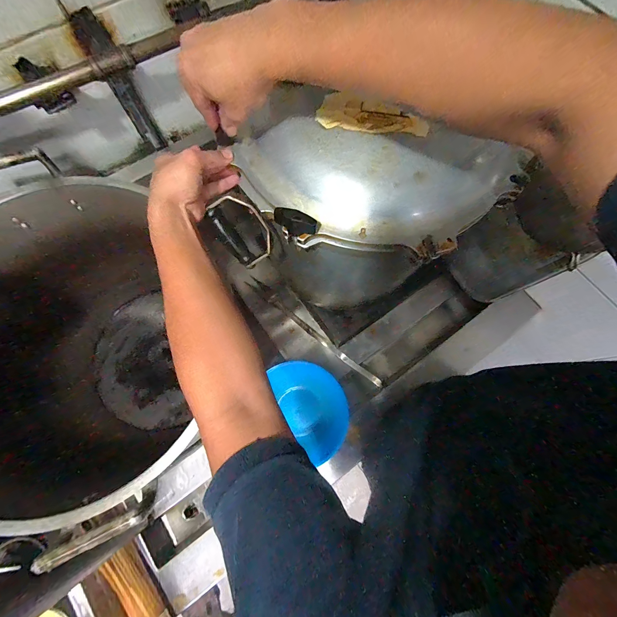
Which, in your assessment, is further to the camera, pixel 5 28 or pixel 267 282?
pixel 267 282

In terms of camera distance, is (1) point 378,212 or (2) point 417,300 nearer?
(1) point 378,212

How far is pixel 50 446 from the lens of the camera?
449mm

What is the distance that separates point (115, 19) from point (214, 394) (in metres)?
0.521

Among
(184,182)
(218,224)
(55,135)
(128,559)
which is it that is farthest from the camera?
(128,559)

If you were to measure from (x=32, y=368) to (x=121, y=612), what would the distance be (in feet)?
1.430

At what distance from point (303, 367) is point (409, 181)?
43.0 centimetres

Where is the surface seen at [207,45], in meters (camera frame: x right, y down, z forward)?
(-0.090, -0.234, 0.259)

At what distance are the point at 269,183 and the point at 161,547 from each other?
0.716m

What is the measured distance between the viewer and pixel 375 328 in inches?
30.35

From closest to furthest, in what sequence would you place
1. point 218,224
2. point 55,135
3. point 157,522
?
point 218,224 < point 55,135 < point 157,522

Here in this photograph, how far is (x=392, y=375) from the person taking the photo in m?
0.756

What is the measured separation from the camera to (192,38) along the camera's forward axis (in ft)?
0.867

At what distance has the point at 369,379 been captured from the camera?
69.3cm

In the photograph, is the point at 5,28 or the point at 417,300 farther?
the point at 417,300

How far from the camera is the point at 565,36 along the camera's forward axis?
0.181m

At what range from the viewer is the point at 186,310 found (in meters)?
0.301

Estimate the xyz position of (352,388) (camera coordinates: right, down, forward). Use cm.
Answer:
(10.5, 19.2, 70.3)

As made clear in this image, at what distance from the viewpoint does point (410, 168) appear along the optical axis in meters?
0.349

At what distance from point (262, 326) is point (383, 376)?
33.7 centimetres

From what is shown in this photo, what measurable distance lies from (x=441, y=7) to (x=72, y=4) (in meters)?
0.452

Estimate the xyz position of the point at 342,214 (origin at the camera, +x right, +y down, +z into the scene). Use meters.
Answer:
(0.043, -0.117, 0.363)

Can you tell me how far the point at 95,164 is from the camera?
525 millimetres
